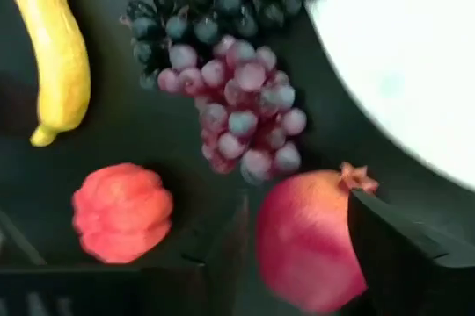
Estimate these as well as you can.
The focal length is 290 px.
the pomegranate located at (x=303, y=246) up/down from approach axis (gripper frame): down 4 centimetres
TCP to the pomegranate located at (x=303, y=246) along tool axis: 2 centimetres
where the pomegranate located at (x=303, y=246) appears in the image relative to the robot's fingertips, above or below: below
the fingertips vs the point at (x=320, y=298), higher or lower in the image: higher
